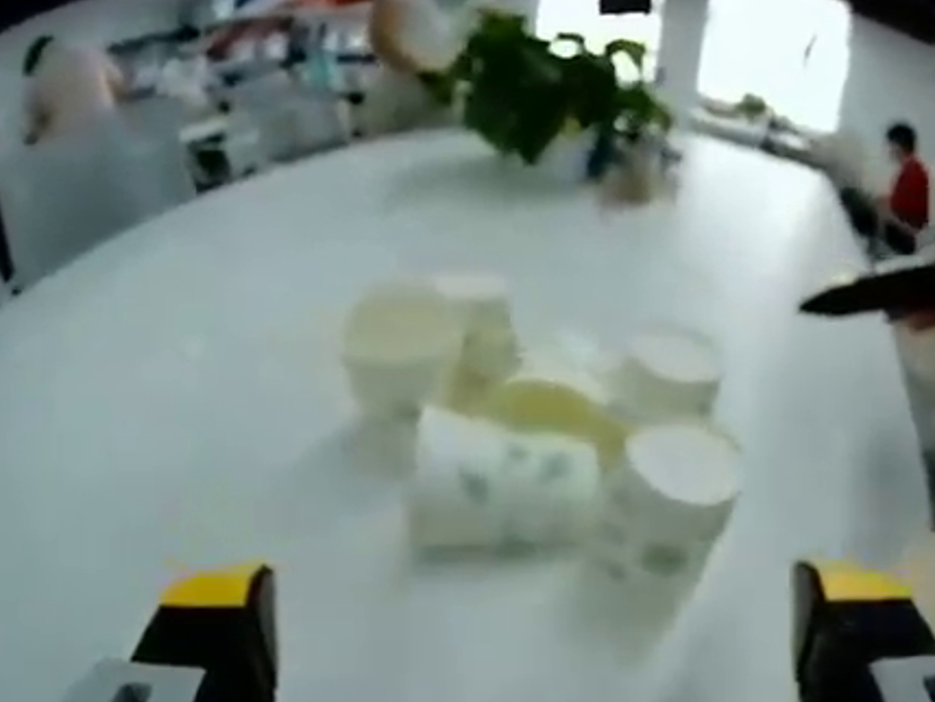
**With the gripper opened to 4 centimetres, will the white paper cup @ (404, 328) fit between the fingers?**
no

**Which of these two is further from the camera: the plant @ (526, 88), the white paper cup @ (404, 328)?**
the plant

